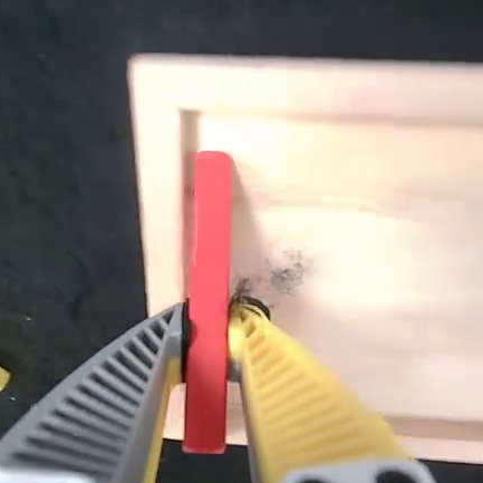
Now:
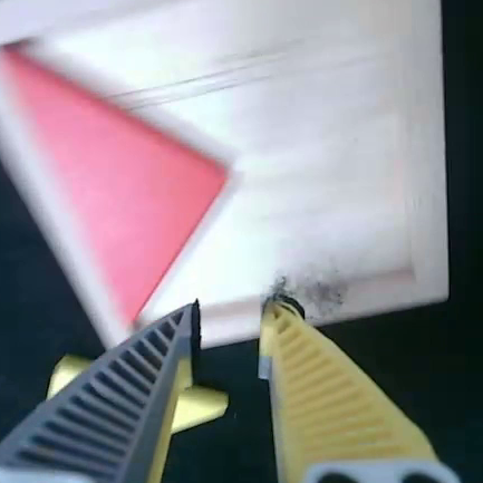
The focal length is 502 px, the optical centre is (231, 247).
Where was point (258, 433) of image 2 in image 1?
hidden
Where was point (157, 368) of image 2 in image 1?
on the gripper
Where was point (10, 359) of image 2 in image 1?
out of view
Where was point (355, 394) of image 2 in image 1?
on the gripper
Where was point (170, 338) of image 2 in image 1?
on the gripper
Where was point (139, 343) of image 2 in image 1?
on the gripper
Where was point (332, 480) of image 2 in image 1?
on the gripper
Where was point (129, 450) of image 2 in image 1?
on the gripper
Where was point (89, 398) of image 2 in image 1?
on the gripper
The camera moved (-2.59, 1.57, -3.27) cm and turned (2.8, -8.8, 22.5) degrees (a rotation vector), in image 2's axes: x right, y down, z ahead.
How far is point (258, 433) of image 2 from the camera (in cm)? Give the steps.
Match in image 1: hidden, so can't triangulate
Depth ≈ 22.0 cm
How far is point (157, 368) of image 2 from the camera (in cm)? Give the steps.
Match in image 1: it moves with the camera, so can't triangulate
Depth ≈ 11.0 cm
